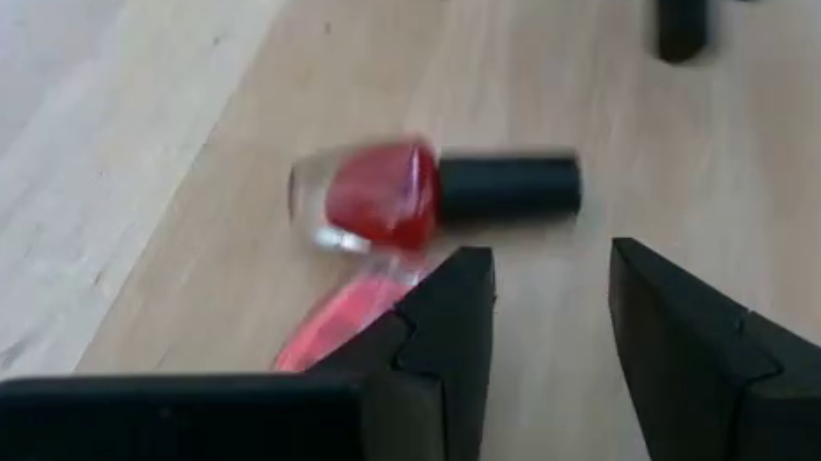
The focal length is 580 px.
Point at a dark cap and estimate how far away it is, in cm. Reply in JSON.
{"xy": [495, 188], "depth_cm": 12.8}
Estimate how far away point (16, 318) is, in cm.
11.9
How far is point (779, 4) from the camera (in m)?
0.18
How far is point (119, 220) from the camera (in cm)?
13.2
